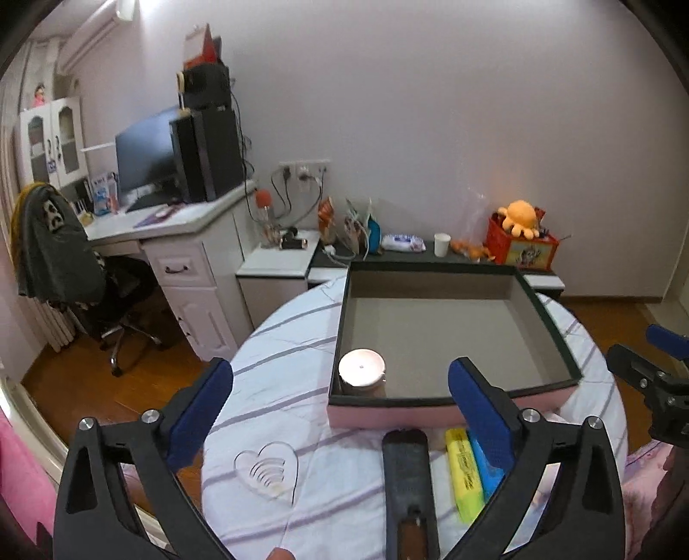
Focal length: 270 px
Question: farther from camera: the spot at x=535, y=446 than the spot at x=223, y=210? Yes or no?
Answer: No.

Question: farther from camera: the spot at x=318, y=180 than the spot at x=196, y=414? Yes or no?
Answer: Yes.

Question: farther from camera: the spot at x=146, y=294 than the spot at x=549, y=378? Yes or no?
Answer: Yes.

